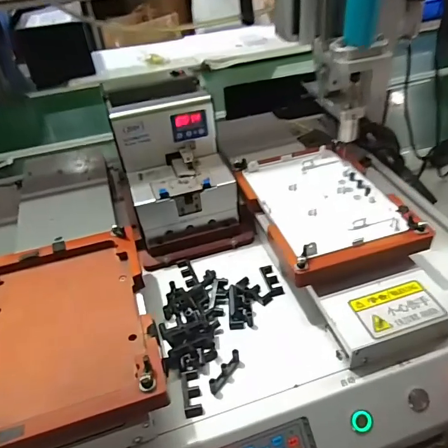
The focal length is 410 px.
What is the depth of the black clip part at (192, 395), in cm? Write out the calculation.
Opposite edges: (189, 372), (194, 418)
True size ≈ 4.2 cm
Size in the image = √((194 - 189)² + (418 - 372)²) = 46 px
Distance = focal length · true size / size in the image = 410 · 4.2 / 46 = 37.4 cm
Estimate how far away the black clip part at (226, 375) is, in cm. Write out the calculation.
Opposite edges: (239, 352), (210, 391)
True size ≈ 4.5 cm
Size in the image = √((239 - 210)² + (391 - 352)²) = 49 px
Distance = focal length · true size / size in the image = 410 · 4.5 / 49 = 37.7 cm
